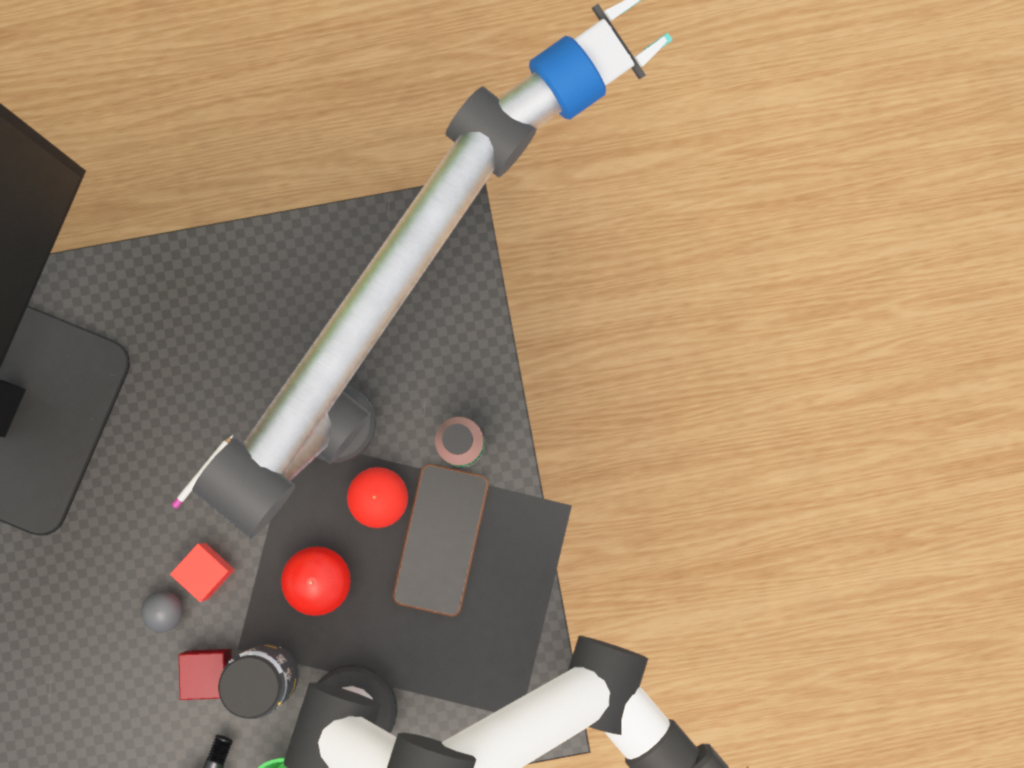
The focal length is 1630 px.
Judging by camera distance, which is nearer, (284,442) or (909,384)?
(284,442)

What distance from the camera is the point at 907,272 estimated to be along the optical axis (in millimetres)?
2510

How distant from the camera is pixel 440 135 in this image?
252.9 cm

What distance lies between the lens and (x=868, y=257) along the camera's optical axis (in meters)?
2.512

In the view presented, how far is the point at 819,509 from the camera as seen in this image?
248.2 centimetres

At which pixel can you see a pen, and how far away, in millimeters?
(189, 485), 1712 millimeters

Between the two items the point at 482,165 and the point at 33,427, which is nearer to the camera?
the point at 482,165

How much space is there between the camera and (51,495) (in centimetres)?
170.9

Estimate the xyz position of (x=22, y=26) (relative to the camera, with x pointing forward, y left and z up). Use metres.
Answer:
(2.545, 0.765, 0.559)

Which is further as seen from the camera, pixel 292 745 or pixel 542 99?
pixel 542 99

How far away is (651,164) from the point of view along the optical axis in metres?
2.524

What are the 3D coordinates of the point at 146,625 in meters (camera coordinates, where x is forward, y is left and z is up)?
(1.678, 0.377, -0.249)

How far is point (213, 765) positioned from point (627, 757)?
1.407 feet

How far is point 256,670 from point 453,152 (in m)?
0.542

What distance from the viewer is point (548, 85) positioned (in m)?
1.610

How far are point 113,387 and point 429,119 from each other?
0.958 meters

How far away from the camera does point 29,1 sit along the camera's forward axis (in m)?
2.548

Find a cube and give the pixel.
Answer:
[201,673]

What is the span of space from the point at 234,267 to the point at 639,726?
2.110ft
